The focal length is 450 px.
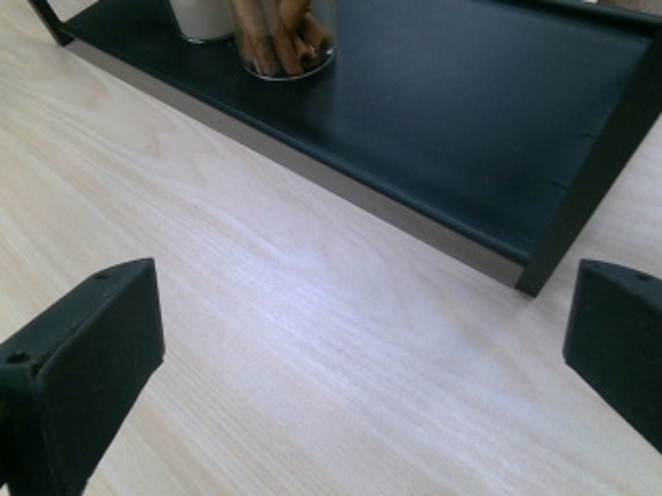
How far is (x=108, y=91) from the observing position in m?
0.32

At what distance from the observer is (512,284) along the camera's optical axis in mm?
208

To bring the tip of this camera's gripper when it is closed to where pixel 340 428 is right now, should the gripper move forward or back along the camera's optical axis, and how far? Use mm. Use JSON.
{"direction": "forward", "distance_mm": 70}

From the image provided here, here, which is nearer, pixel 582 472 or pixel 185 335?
pixel 582 472

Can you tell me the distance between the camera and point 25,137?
29.9cm

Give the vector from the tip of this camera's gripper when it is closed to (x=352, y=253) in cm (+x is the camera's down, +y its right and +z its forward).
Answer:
(-0.4, 0.4, 11.3)

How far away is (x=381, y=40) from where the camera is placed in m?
0.30

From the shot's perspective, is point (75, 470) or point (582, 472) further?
point (582, 472)

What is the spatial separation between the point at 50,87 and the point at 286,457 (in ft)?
1.03

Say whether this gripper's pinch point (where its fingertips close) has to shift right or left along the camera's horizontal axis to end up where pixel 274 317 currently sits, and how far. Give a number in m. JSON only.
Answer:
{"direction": "left", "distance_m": 0.033}

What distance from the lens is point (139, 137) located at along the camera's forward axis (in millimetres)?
286

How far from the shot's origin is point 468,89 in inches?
10.46

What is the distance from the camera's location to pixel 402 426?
0.18 meters

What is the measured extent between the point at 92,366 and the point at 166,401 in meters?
0.14

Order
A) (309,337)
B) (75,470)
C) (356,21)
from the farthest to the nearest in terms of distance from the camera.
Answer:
(356,21) > (309,337) > (75,470)

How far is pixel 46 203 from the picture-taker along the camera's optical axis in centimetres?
26.4

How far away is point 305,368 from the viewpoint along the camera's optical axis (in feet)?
0.64

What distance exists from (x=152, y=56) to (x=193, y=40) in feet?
0.10

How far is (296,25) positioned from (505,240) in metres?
0.17

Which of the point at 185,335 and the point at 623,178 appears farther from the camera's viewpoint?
the point at 623,178

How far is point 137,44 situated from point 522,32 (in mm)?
266

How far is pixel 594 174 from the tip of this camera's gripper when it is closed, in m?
0.08

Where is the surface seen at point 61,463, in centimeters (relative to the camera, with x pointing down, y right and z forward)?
(3.0, -3.7, 6.1)

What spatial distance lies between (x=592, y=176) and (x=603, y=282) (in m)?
0.07

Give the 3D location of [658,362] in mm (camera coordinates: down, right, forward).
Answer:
(19, 54, 74)

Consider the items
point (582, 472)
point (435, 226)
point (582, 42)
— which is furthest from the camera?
point (582, 42)

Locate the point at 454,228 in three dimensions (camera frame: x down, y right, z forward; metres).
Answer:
(-0.009, 0.057, 0.211)
